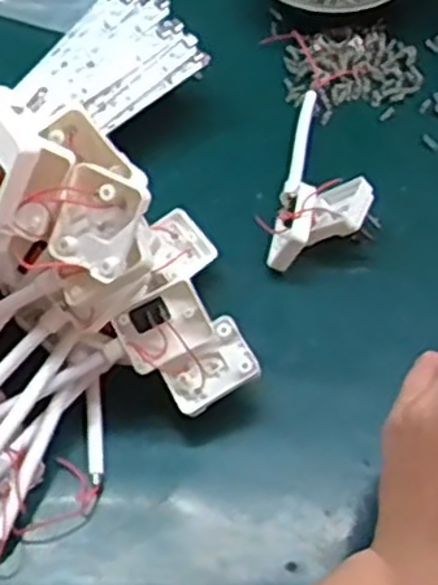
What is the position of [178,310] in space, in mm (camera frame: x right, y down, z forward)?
(-22, 9, 462)

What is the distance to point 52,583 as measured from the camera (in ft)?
1.441

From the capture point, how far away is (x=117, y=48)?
1.828ft

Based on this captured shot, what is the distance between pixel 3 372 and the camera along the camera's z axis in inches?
17.65

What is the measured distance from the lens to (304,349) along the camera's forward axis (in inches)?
20.52

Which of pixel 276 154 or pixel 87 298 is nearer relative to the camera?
pixel 87 298

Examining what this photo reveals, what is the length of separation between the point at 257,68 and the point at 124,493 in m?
0.338

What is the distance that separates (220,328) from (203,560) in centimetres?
12.0

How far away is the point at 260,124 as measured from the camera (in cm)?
61.6

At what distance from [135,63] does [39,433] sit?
251 mm

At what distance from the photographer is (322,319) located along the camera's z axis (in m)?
0.530

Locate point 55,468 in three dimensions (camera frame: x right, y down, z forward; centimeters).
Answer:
(-8.8, 9.4, 46.6)

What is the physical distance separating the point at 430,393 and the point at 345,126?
29.1 centimetres

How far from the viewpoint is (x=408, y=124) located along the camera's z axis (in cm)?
60.6

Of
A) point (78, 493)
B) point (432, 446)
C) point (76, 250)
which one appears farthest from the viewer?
point (78, 493)

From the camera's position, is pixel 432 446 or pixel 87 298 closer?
pixel 432 446

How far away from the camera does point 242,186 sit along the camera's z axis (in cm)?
57.7

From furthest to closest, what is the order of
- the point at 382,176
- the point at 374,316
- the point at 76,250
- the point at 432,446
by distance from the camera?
the point at 382,176
the point at 374,316
the point at 76,250
the point at 432,446

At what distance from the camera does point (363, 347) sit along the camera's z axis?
0.521 metres

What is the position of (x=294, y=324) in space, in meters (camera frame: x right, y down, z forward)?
(0.047, 0.019, 0.527)

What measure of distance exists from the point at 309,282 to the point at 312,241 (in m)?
0.026

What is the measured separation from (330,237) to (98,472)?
0.199 m

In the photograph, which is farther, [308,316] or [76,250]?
[308,316]
